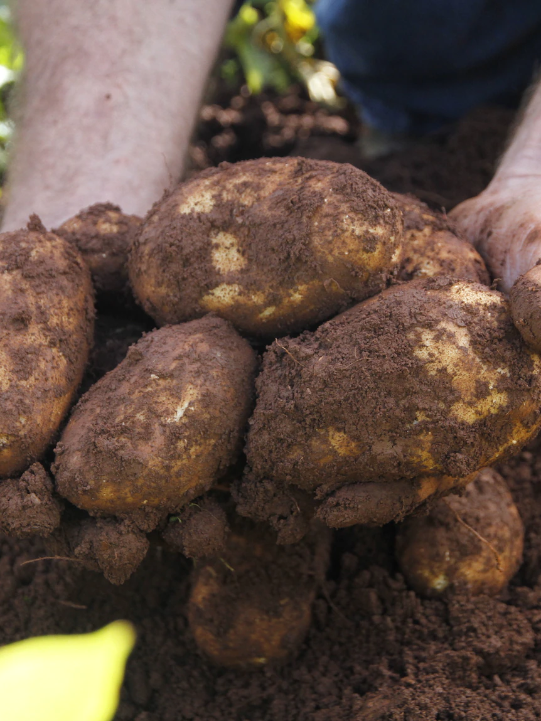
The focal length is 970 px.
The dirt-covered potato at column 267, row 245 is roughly 7.4cm across.
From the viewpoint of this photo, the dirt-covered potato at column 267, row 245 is 40.0cm away.
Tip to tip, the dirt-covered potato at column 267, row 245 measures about 11.5cm.
